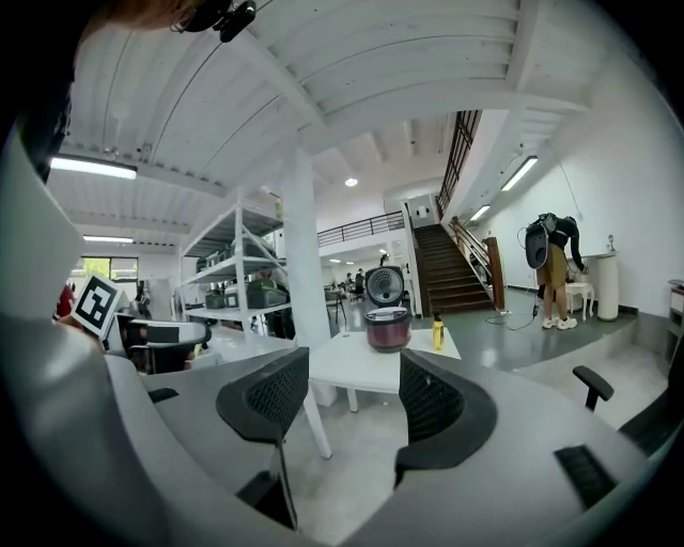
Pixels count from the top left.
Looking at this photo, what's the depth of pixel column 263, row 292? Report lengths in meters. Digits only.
1.24

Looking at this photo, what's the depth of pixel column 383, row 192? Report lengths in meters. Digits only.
6.30

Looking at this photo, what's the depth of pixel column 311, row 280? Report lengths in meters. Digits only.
1.41

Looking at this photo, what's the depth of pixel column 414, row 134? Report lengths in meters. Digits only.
4.25

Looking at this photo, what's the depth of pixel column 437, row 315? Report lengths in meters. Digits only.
0.72

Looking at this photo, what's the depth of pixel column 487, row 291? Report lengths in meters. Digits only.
2.57

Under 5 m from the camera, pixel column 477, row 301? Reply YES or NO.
YES

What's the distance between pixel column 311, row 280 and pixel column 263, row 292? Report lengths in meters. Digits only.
0.42

